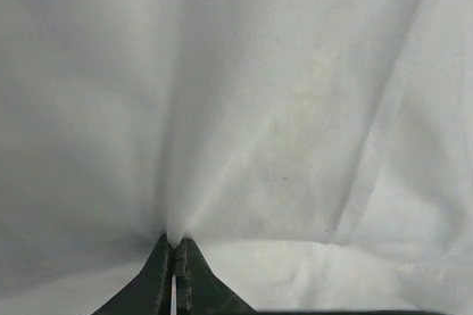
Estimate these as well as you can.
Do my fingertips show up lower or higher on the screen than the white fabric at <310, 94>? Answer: In the picture, the fingertips appear lower than the white fabric at <310, 94>.
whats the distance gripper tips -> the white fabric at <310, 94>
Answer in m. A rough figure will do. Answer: It's 0.06 meters.
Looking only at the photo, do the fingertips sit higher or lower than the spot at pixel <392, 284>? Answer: The fingertips are higher in the photo.
